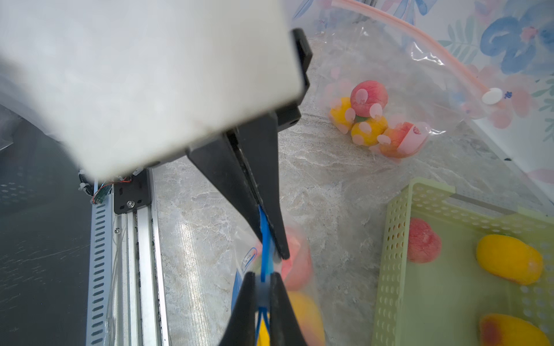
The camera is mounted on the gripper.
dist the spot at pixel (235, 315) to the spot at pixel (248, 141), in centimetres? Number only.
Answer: 6.6
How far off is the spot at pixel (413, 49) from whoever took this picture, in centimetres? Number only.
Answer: 26.5
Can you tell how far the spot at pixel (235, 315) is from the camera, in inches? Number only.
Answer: 2.7
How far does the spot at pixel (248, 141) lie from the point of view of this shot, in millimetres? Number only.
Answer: 94
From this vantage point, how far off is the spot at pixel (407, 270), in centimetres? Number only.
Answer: 33.5
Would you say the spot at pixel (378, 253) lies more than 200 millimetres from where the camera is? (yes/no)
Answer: Yes
